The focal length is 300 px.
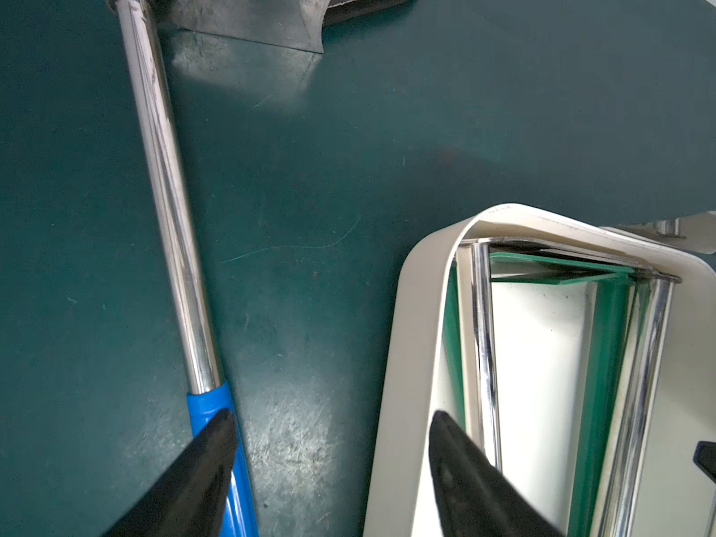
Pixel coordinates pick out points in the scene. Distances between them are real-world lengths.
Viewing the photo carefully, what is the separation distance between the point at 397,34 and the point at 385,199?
133 mm

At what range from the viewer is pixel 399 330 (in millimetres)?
214

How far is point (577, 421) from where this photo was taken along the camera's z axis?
292mm

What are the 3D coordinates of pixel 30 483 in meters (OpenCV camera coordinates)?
(-0.195, 0.120, 0.165)

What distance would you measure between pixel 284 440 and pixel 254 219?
149mm

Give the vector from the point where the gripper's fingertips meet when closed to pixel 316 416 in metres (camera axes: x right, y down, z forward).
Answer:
(-0.023, 0.053, 0.124)

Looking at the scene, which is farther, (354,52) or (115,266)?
(354,52)

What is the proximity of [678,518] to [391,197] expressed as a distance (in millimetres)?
322

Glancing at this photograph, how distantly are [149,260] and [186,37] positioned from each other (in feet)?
0.493

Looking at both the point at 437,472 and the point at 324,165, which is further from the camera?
the point at 324,165

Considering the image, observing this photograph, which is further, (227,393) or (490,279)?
(490,279)

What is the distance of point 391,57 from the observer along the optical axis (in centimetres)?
25.0

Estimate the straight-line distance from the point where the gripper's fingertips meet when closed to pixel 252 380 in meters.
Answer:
0.132

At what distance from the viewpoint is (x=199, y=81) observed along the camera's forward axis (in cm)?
20.2

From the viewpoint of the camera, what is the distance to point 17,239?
0.166 meters

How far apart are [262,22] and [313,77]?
1.94 inches

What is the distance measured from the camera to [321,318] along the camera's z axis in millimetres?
224

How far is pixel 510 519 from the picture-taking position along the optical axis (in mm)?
58

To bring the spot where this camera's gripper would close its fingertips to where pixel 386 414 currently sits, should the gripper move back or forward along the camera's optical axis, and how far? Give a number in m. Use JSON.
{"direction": "forward", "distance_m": 0.116}

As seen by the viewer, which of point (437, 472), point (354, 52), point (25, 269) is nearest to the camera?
point (437, 472)

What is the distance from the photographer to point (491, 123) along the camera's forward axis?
27.8 centimetres

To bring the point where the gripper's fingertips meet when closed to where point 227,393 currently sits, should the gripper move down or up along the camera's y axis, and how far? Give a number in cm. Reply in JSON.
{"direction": "down", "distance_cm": 2.6}

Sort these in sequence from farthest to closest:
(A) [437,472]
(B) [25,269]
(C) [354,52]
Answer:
1. (C) [354,52]
2. (B) [25,269]
3. (A) [437,472]

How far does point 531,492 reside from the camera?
272mm

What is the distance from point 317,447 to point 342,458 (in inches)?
0.85

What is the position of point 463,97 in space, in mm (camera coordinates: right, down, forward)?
(92, -141, 270)

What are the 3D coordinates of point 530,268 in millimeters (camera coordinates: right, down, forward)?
(133, -1, 246)
